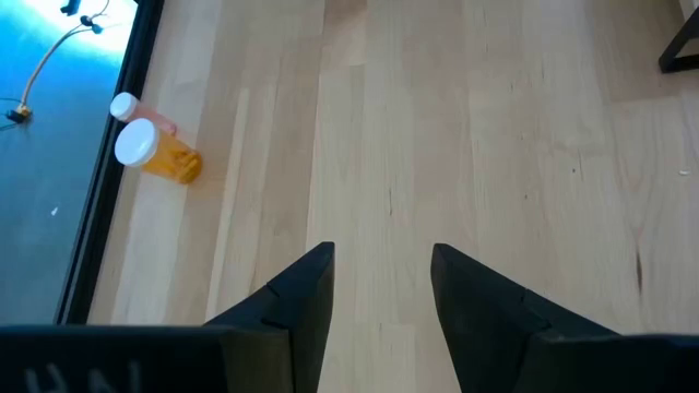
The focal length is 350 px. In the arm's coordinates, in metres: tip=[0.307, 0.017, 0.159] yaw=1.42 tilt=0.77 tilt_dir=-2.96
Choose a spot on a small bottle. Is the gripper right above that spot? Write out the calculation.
Small bottle: at (149, 149)
Going straight down, the gripper lands at: (437, 304)
Gap right in the image ~ -0.230 m
Gap up in the image ~ 0.133 m
Image right, in the arm's axes = (cos(yaw), sin(yaw)) = (cos(1.42), sin(1.42)) = (0.150, 0.989)
Image up, in the arm's axes = (-sin(yaw), cos(yaw)) = (-0.989, 0.150)
Move = gap right * image right + gap up * image up = -0.230 * (0.150, 0.989) + 0.133 * (-0.989, 0.150) = (-0.166, -0.208) m
Target = tip + move = (0.307, 0.017) + (-0.166, -0.208) = (0.141, -0.191) m
Distance to move = sqrt((-0.166)**2 + (-0.208)**2) = 0.266 m
Lined up (within 0.02 m)? 0.266 >= 0.02, so no
